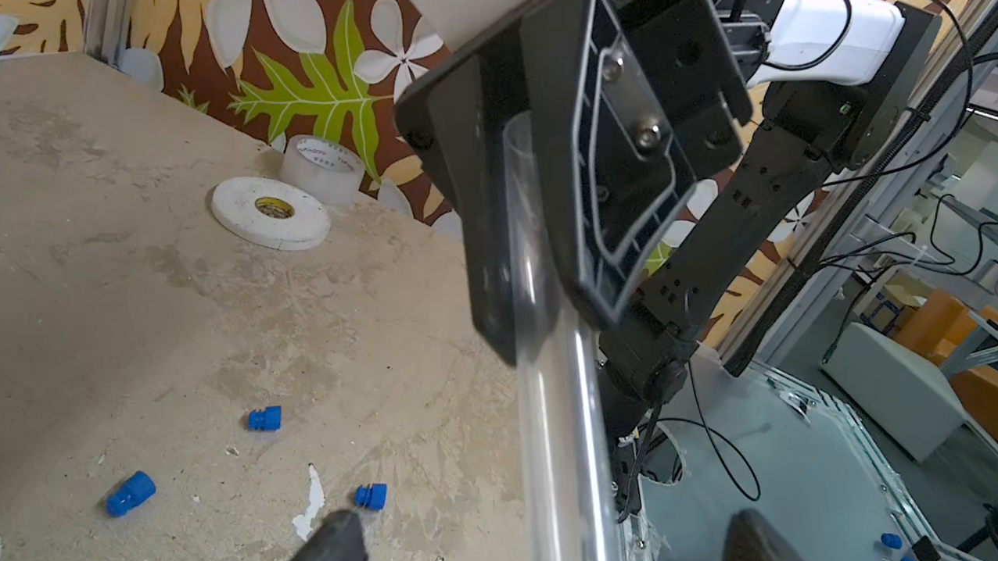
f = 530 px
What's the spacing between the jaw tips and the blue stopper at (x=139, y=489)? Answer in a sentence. Measured from the fingertips, the blue stopper at (x=139, y=489) is 13.0 inches away.
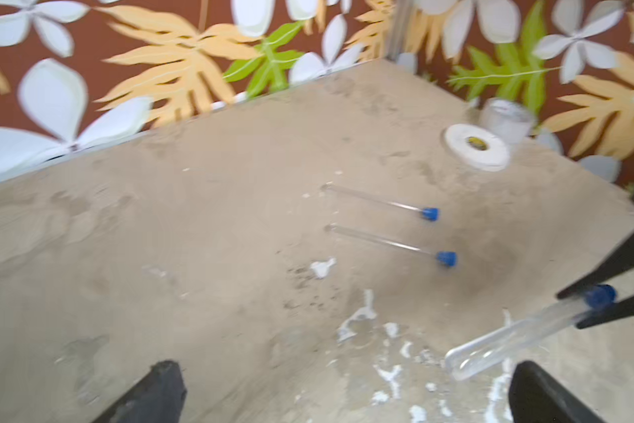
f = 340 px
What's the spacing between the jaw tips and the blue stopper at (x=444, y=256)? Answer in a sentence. Measured from the fingertips, the blue stopper at (x=444, y=256) is 13.5 inches away.
